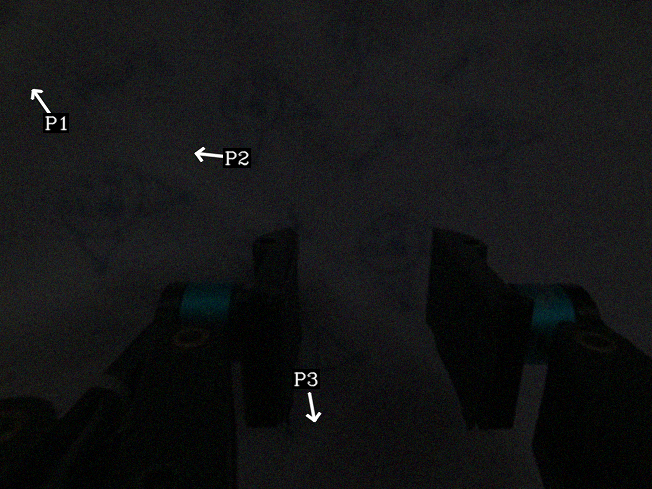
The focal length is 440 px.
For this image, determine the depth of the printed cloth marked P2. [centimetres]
14.3cm

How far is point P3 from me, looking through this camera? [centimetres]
11.5cm

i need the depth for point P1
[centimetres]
13.1cm

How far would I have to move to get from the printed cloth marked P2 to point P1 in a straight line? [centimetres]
5.0cm

